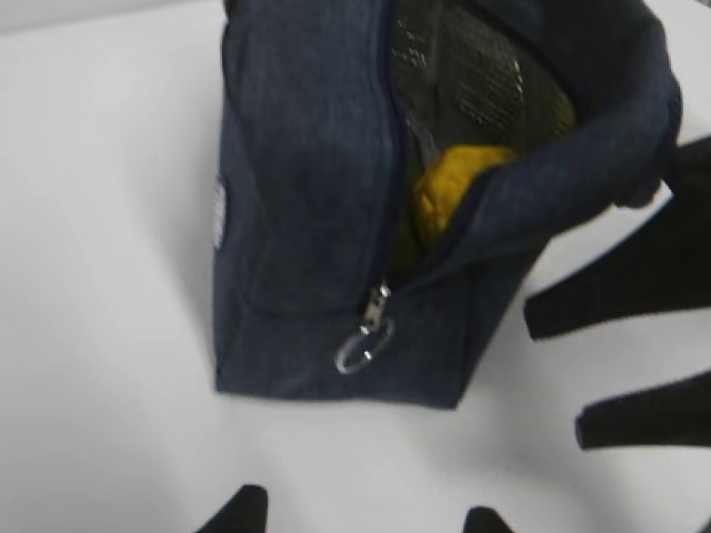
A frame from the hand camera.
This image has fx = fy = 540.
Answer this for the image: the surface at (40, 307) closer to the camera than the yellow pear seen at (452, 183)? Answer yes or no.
No
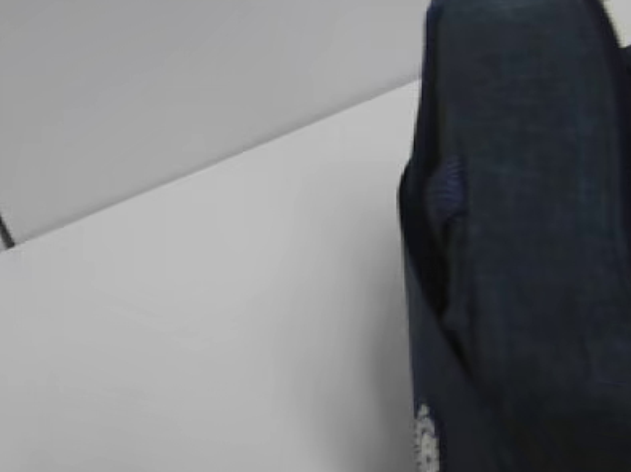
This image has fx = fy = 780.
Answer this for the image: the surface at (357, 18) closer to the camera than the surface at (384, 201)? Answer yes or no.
No
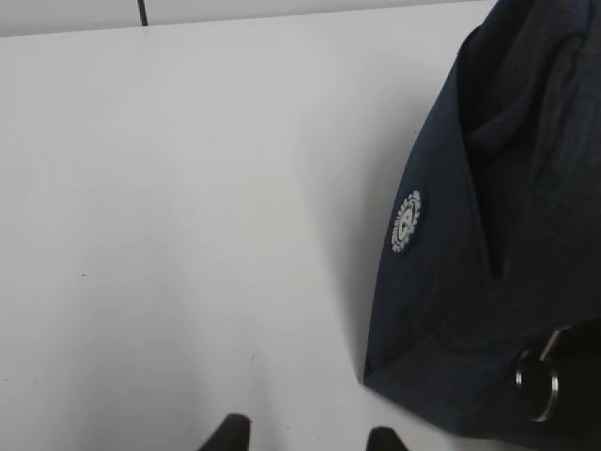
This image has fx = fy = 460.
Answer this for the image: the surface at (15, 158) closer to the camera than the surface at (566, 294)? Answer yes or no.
No
